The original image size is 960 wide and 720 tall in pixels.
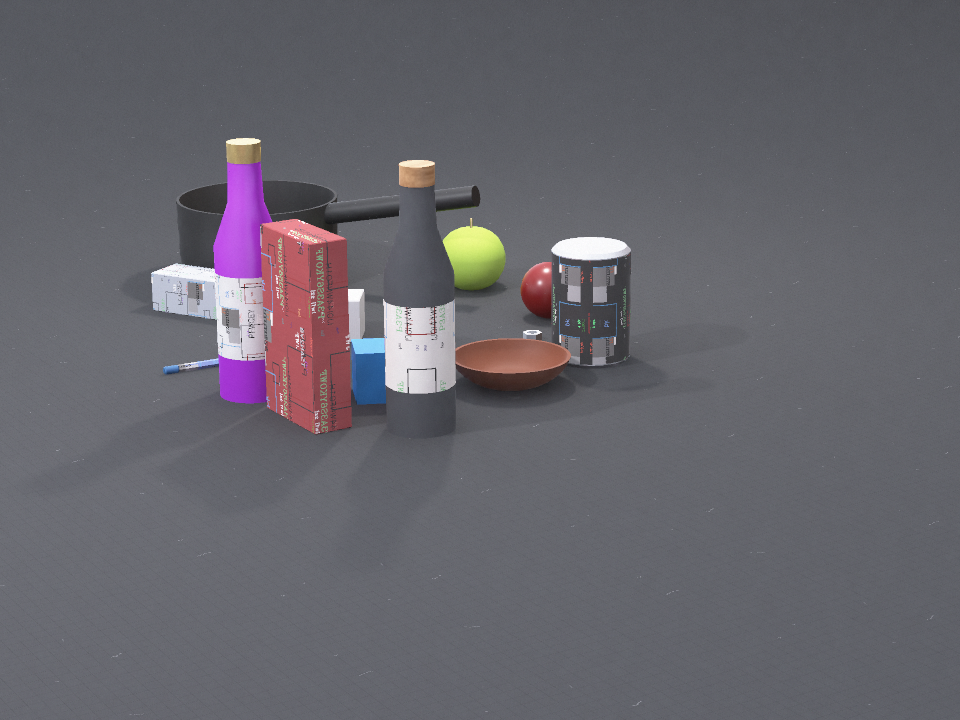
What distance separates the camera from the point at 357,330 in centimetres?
215.6

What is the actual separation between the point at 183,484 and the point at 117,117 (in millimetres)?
1620

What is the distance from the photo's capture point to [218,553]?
1.639m

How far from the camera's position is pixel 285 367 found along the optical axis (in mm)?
1923

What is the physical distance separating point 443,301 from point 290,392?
167 millimetres

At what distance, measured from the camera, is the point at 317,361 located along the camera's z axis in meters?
1.879

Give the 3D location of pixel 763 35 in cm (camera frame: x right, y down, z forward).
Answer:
(51.2, -58.6, 401.3)

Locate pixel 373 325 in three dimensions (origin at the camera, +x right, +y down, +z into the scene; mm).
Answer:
(-106, -34, 2219)

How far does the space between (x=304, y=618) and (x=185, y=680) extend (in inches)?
4.72

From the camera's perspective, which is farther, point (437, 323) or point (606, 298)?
point (606, 298)

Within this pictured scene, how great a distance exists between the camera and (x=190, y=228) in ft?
7.557

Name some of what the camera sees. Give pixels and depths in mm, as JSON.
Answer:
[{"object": "can", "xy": [591, 300], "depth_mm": 2049}, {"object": "bowl", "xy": [511, 363], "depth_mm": 2065}]

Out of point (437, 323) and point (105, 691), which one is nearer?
point (105, 691)

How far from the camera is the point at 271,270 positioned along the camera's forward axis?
75.37 inches

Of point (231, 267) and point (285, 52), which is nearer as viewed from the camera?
point (231, 267)

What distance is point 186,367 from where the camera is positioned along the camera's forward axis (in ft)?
6.797

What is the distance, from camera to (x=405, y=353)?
186.5 cm

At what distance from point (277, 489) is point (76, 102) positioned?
1793mm
